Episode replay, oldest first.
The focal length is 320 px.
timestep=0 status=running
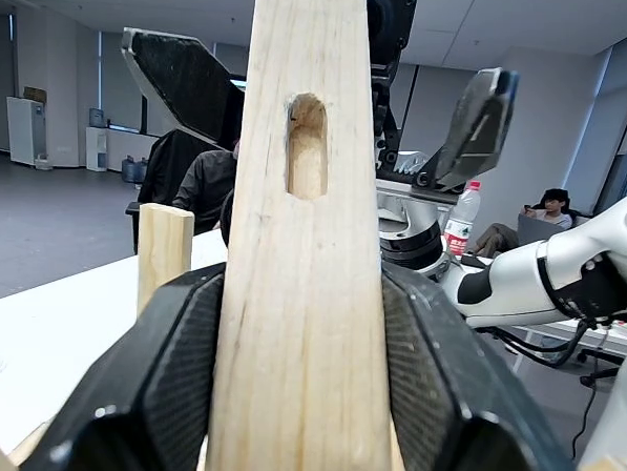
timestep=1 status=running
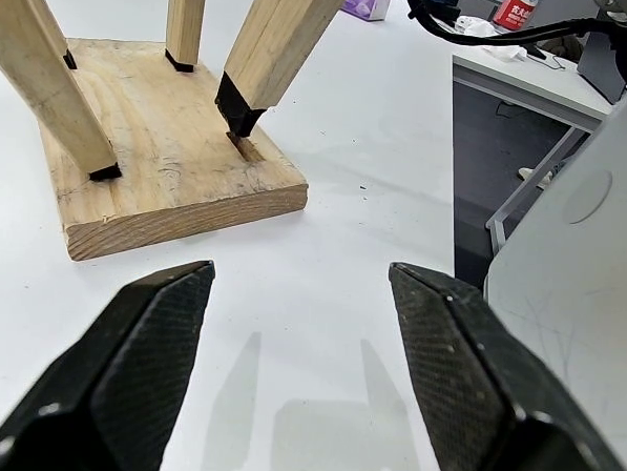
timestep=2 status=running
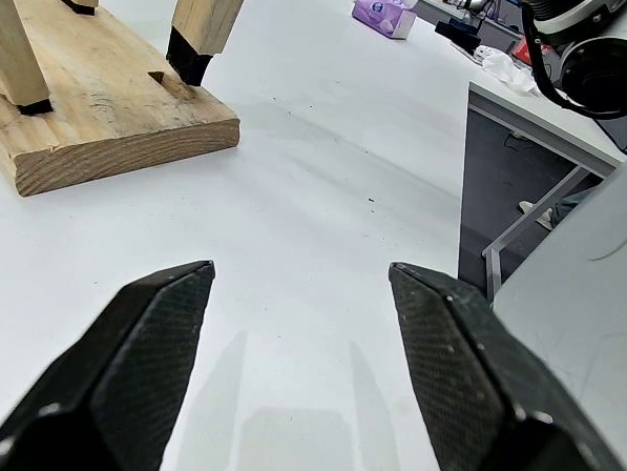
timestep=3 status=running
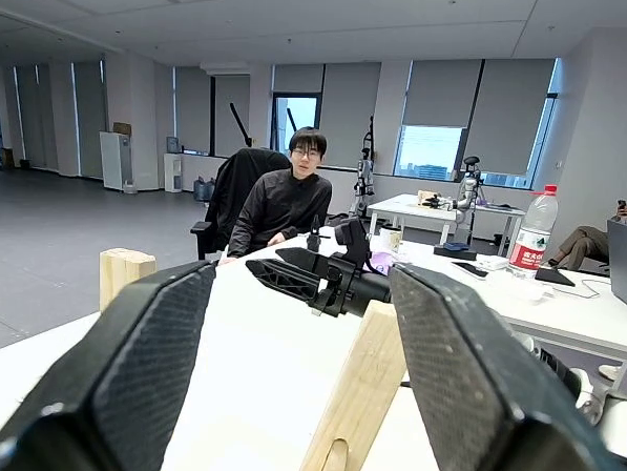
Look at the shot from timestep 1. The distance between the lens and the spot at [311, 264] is 8 in.
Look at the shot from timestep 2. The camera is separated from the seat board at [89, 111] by 7 in.
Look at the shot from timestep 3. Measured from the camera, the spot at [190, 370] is 3 in away.
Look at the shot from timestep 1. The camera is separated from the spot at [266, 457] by 5 in.
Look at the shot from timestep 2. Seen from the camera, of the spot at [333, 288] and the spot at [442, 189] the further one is the spot at [442, 189].
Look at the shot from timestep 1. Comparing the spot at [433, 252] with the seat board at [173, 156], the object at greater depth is the spot at [433, 252].
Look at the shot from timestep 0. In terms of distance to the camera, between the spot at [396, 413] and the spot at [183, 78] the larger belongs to the spot at [183, 78].
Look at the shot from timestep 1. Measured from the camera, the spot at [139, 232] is 7 in away.
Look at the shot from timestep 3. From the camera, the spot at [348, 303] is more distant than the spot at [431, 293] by 10 in.
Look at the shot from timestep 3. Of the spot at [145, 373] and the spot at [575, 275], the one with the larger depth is the spot at [575, 275].
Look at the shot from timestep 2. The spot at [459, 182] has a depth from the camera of 13 in.
